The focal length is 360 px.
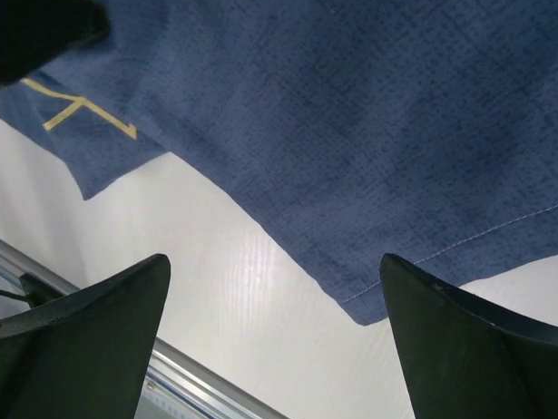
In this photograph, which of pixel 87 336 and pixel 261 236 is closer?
pixel 87 336

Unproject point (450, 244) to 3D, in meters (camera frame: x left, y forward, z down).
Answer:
(-0.082, 0.169, 0.017)

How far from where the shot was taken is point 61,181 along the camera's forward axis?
0.32m

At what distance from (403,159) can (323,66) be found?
5.4cm

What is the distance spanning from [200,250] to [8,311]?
1.833 feet

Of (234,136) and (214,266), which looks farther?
(214,266)

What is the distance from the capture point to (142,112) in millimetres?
198

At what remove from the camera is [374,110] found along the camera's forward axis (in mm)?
155

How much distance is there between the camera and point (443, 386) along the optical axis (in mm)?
93

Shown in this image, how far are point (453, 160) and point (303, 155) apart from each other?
7.0 cm

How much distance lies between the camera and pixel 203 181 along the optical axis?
0.760ft

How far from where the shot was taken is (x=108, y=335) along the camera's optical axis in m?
0.10

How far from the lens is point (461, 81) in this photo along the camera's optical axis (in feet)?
0.44

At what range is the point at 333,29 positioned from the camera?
5.74 inches

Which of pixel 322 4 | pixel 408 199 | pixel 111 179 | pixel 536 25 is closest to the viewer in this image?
pixel 536 25

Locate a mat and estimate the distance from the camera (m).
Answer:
[356,98], 0.156 m

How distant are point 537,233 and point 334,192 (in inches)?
3.59

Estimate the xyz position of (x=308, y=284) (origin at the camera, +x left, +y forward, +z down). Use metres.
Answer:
(-0.019, 0.230, 0.048)
